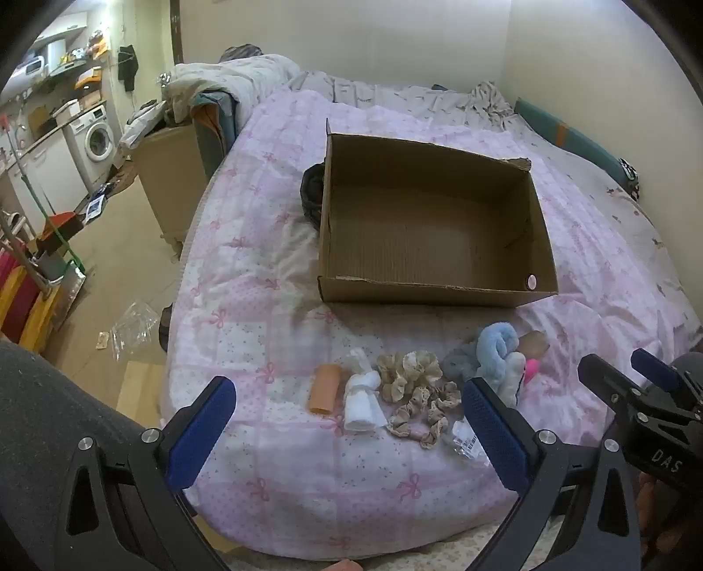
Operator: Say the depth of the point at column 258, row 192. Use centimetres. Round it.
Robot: Roughly 43 centimetres.
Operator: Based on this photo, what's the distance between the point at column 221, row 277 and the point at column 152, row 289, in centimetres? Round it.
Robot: That's roughly 88 centimetres.
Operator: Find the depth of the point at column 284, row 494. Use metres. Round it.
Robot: It's about 0.18 metres away.
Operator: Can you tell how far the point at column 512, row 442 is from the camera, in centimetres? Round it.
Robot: It's about 6 centimetres away.
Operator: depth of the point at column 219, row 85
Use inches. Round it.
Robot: Maybe 16 inches.
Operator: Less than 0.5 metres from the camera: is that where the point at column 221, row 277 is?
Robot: yes
